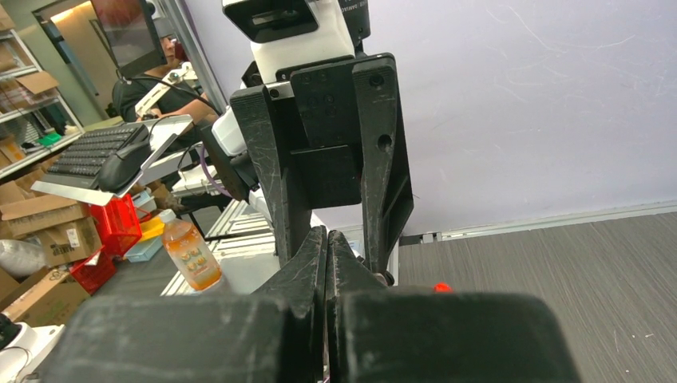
Comparing how far pixel (24, 46) and pixel (20, 353) are from the camera, the farther is pixel (24, 46).
The distance from the camera to pixel (243, 100) is 7.5 in.
By my estimate, pixel (357, 33) is 9.9 in from the camera.
Depth-wise, of pixel (330, 153) and pixel (67, 234), the nearer is pixel (330, 153).
The estimated depth of pixel (639, 321) from the camera is 18.4 in.
A straight line from pixel (67, 234) to pixel (357, 33) would be 114.2 in long.
